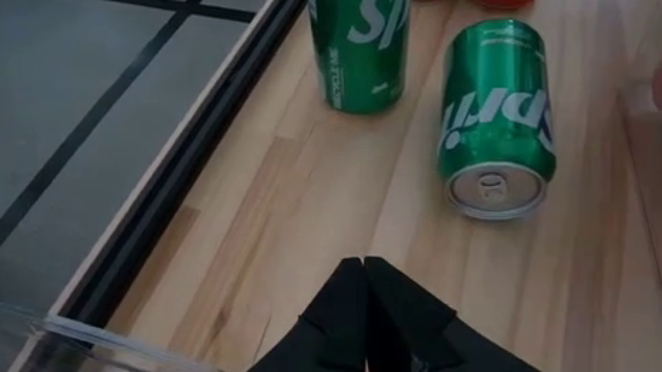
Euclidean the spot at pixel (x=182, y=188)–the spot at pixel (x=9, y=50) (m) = 2.09
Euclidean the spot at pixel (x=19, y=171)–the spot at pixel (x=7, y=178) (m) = 0.04
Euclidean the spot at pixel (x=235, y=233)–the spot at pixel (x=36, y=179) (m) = 1.47
